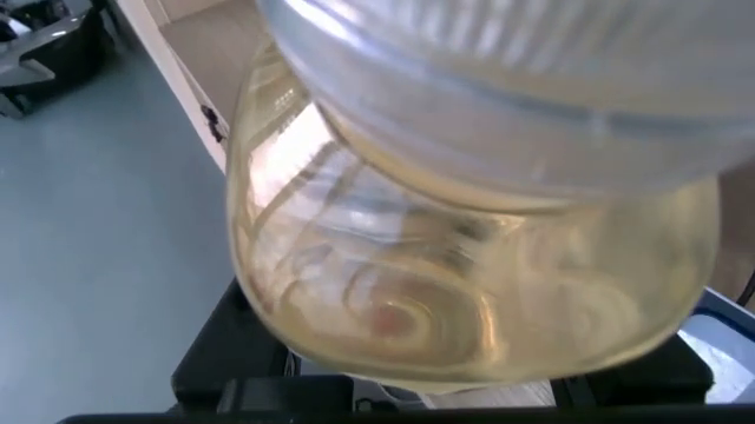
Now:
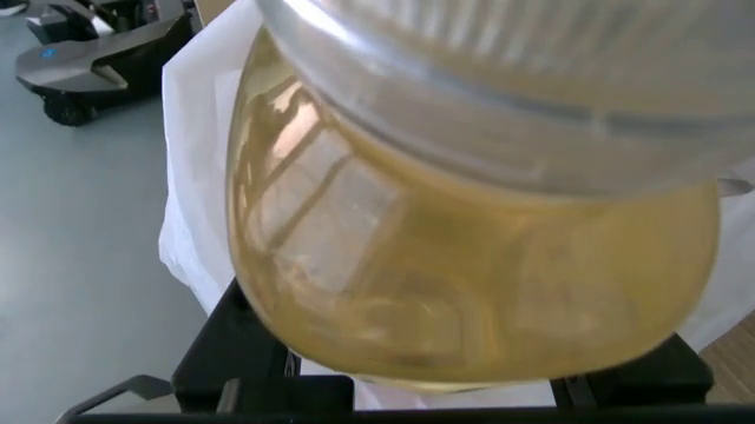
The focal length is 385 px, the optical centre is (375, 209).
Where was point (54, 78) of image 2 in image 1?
out of view
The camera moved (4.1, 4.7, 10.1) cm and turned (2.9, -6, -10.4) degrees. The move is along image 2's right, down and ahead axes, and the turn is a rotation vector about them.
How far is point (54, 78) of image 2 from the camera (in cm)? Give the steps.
In image 1: out of view, so can't triangulate
Estimated depth ≈ 129.5 cm
